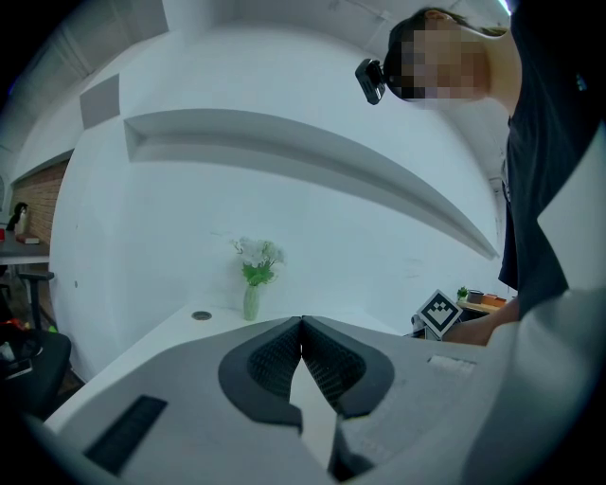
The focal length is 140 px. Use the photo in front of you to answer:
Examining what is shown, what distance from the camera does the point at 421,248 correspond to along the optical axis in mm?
809

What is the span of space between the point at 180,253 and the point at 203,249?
104mm

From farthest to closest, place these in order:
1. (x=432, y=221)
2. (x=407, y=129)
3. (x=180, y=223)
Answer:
(x=432, y=221) → (x=407, y=129) → (x=180, y=223)

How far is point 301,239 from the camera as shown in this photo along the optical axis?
0.60 m

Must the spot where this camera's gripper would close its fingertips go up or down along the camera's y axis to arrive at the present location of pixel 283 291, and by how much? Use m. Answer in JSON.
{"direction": "down", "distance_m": 0.147}

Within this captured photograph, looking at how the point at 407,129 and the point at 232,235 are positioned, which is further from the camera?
the point at 407,129

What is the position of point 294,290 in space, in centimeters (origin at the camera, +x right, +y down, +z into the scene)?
(-3.5, 20.0, 57.9)

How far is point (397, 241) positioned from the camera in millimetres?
741

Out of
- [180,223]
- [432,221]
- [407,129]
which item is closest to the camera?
[180,223]

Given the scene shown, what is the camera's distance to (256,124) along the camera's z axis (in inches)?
18.40

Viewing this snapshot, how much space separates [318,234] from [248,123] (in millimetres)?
556

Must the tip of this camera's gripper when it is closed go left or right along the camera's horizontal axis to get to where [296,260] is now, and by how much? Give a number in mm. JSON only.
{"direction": "left", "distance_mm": 35}

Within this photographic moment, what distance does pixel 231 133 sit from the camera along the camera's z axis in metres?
0.51

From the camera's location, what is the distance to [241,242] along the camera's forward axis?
40.0 cm

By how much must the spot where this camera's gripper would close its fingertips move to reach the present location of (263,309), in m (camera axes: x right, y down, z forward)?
(-0.170, 0.220, 0.432)

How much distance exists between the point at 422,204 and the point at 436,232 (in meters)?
0.26

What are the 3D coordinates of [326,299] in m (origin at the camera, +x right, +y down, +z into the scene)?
(0.103, 0.258, 0.614)

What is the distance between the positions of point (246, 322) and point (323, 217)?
20.45 inches

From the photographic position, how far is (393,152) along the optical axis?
0.56m

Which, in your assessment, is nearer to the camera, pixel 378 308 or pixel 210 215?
pixel 210 215

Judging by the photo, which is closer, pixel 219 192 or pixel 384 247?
pixel 219 192

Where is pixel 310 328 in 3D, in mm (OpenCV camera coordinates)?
(5, 59, 90)

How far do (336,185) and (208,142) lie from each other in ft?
2.11

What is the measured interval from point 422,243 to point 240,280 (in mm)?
1112

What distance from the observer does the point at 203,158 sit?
0.50 metres

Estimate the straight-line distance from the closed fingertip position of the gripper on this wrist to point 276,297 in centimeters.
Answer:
49.6

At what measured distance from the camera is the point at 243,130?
499mm
